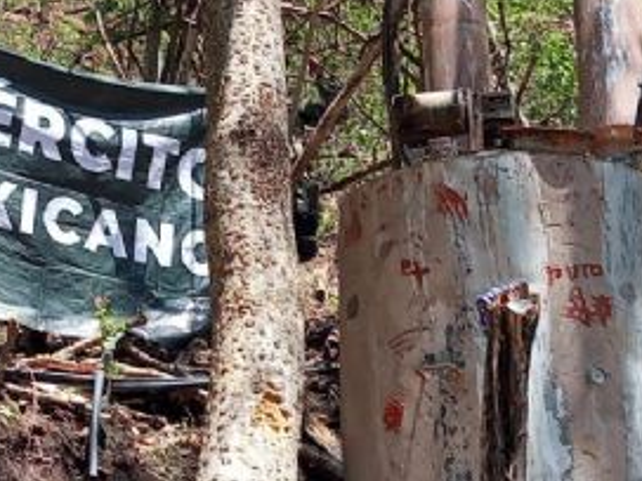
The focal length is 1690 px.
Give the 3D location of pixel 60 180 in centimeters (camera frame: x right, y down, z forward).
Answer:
(-140, -32, 902)

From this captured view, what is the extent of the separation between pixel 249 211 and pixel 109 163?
4.67 meters

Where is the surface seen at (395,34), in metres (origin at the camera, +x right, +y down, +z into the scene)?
(0.38, -1.06, 8.76)

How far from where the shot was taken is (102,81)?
30.4 ft

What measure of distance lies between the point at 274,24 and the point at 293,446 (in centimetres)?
139

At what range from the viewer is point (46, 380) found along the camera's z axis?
8611 millimetres

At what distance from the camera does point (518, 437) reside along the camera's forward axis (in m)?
4.53

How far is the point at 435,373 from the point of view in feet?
22.6

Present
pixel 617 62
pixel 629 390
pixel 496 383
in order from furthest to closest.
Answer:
pixel 617 62 > pixel 629 390 > pixel 496 383

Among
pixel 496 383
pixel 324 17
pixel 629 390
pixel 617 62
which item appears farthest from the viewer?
pixel 324 17

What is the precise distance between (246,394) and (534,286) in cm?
276

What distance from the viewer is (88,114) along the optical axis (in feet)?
30.2

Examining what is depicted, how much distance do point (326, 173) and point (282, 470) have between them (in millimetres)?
9945

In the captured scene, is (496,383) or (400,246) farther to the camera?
(400,246)

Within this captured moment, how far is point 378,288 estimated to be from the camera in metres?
7.17

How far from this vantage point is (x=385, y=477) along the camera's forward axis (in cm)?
698

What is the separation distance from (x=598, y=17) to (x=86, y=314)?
119 inches

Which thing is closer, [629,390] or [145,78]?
[629,390]

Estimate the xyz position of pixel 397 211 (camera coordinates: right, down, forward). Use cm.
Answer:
(32, -12, 713)

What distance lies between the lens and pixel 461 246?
274 inches

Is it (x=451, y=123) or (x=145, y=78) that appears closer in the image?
(x=451, y=123)

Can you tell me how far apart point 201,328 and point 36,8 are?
9.00 m

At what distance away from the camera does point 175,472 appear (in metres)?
8.27
